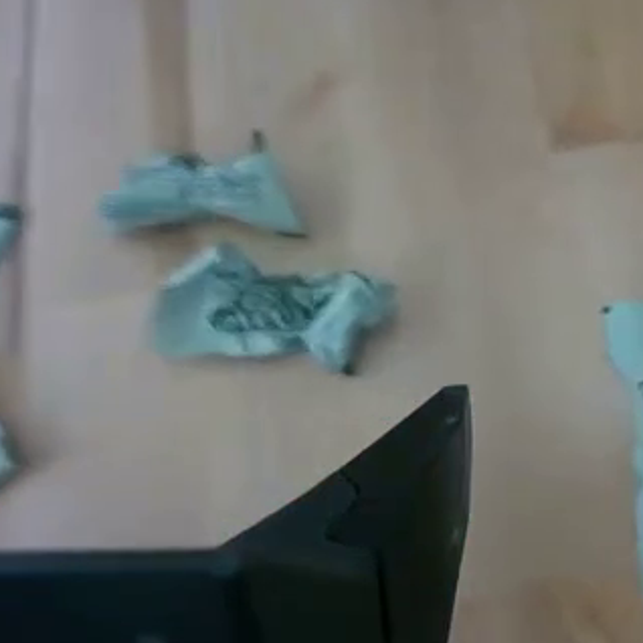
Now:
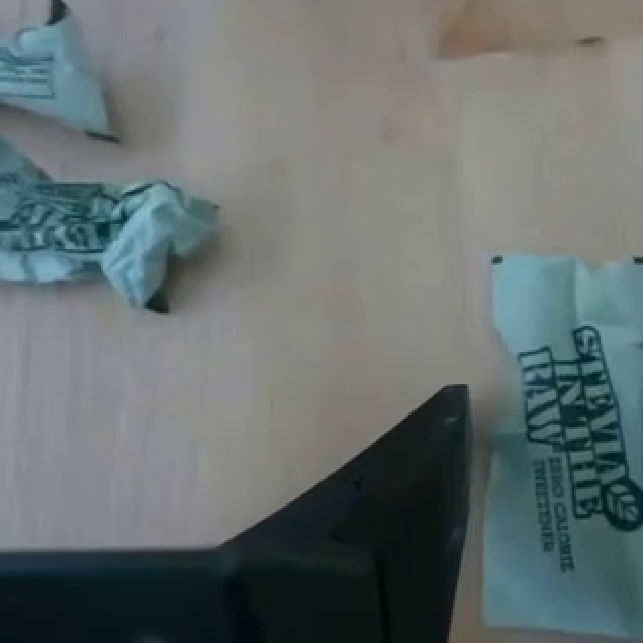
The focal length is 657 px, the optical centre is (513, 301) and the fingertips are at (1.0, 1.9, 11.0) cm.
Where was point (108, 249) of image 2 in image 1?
[311, 327]
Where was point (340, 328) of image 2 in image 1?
[495, 375]
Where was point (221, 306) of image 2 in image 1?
[398, 365]
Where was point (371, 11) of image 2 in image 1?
[496, 116]
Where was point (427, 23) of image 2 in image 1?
[543, 123]
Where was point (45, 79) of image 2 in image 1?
[253, 195]
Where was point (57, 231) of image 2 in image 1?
[272, 315]
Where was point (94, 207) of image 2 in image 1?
[294, 293]
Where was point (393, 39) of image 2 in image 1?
[516, 138]
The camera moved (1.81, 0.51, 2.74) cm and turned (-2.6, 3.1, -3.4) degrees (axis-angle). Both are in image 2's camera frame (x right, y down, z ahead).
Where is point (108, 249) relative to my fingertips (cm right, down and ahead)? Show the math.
Match in image 1: (311, 327)
Lens distortion: small
Without the rotation = (311, 327) rotated by (2.6, -3.1, 3.4) degrees = (271, 284)
Disparity in x = 271 - 108 = 163 px
Pixels from centre = 271 - 513 = -242 px
Depth = (focal length * move right - pixels from centre * move ahead) / disparity = (657 * 1.81 - (-242) * 2.74) / 163 = (1189.17 - (-663.08)) / 163 = 1852.25 / 163 = 11.4 cm
Right of the camera = (x - centre x) * depth / focal length = (108 - 513) * 11.4 / 657 = -7.0 cm
Down from the camera = (y - centre y) * depth / focal length = (249 - 301) * 11.4 / 657 = -0.9 cm
From the fingertips = (right, down, depth) - fingertips = (-7.0, -0.9, 11.4) - (1.0, 1.9, 11.0) = (-8.0, -2.8, 0.4) cm
Is that point where the fingertips would close? no
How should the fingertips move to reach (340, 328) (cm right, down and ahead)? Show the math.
Match in image 1: (495, 375)
Lens distortion: small
Without the rotation = (495, 375) rotated by (2.6, -3.1, 3.4) degrees = (456, 343)
Disparity in x = 456 - 340 = 116 px
Pixels from centre = 456 - 513 = -57 px
Depth = (focal length * move right - pixels from centre * move ahead) / disparity = (657 * 1.81 - (-57) * 2.74) / 116 = (1189.17 - (-156.18)) / 116 = 1345.35 / 116 = 11.6 cm
Right of the camera = (x - centre x) * depth / focal length = (340 - 513) * 11.6 / 657 = -3.1 cm
Down from the camera = (y - centre y) * depth / focal length = (328 - 301) * 11.6 / 657 = 0.5 cm
From the fingertips = (right, down, depth) - fingertips = (-3.1, 0.5, 11.6) - (1.0, 1.9, 11.0) = (-4.1, -1.4, 0.6) cm
Is that point where the fingertips would close? maybe
